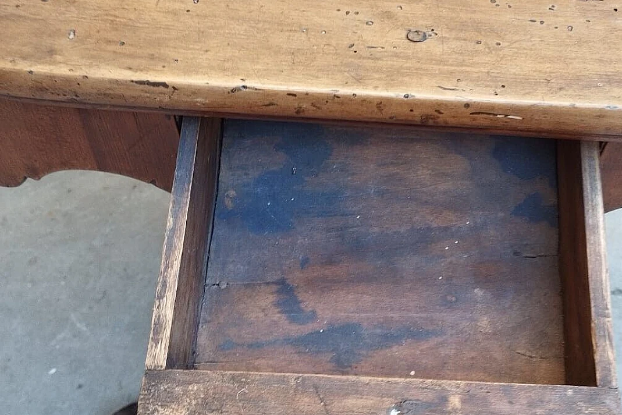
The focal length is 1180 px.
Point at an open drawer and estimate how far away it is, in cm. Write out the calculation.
Location: (384, 297)
Edges: (159, 281), (606, 313)
Span in the image = sqrt((606 - 159)**2 + (313 - 281)**2) = 448 px
Real span ~ 38.3 cm
Depth = focal length * real span / span in the image = 1180 * 38.3 / 448 = 100.9 cm
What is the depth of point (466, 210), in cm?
105.1
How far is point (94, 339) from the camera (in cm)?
154.1
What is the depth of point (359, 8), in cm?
95.4
